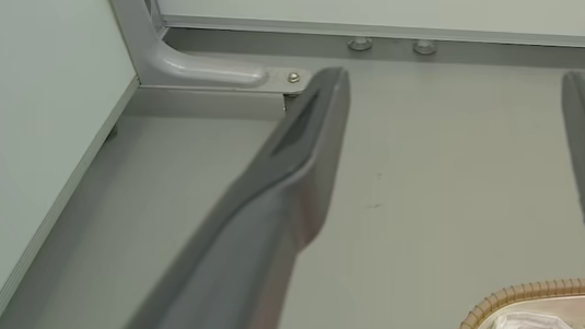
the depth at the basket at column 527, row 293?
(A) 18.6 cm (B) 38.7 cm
B
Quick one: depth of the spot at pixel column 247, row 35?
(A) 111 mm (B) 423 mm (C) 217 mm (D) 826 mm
D
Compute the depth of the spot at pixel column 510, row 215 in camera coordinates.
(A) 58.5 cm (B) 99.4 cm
A
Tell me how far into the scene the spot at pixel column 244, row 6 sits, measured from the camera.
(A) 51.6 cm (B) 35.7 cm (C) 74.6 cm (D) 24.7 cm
C
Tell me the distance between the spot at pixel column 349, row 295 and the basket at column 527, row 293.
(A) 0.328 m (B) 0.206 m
B
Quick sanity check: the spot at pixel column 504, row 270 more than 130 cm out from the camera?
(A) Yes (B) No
B
